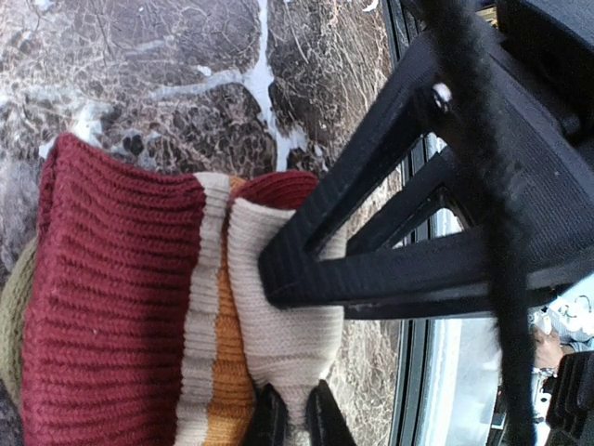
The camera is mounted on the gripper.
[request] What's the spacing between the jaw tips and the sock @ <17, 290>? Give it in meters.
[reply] That's about 0.082 meters.
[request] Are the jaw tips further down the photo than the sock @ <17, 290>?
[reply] Yes.
